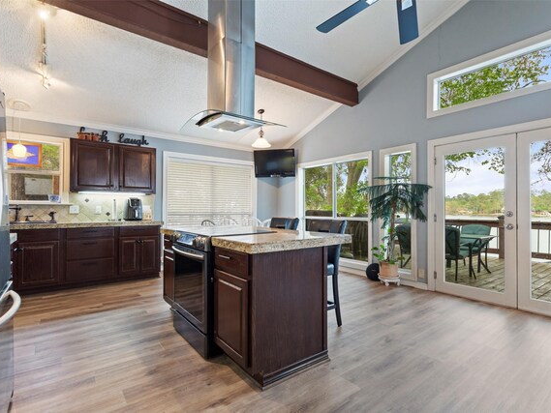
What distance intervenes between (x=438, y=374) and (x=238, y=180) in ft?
16.8

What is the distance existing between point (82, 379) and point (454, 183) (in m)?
4.35

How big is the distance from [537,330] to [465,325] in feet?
2.03

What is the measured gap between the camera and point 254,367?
178 centimetres

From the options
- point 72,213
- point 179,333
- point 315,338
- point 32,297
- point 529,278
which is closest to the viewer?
point 315,338

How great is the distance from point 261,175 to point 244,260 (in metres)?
4.67

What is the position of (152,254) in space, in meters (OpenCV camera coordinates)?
(-1.93, 0.76, 4.62)

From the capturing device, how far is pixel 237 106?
2831 millimetres

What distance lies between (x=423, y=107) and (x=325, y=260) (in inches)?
125

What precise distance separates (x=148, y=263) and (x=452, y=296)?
436 cm

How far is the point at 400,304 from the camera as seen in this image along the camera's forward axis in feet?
11.1

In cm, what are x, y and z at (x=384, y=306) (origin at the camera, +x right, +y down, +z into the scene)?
(125, 114, 330)

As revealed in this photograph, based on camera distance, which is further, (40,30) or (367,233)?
(367,233)

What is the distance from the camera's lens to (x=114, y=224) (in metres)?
4.29

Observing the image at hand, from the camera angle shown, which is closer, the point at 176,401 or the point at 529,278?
the point at 176,401

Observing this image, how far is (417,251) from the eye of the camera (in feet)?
13.6

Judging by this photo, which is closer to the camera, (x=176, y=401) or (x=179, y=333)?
(x=176, y=401)

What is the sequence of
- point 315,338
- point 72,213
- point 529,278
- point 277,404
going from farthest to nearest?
point 72,213 > point 529,278 > point 315,338 > point 277,404

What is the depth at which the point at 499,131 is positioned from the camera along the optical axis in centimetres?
335

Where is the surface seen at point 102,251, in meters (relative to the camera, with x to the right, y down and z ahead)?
(-2.48, 0.65, 4.22)

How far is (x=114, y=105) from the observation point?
4.40 meters

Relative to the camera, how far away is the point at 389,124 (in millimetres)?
4527

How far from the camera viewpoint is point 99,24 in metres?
3.14
